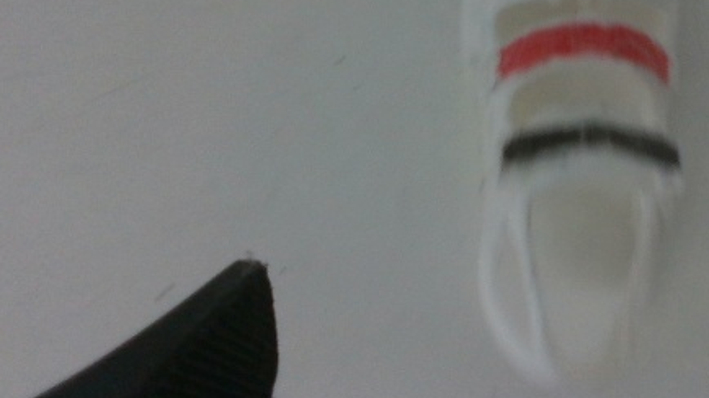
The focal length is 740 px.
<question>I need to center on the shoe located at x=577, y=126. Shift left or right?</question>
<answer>Right.</answer>
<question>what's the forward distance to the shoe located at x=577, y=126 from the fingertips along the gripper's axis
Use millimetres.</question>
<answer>55mm.</answer>
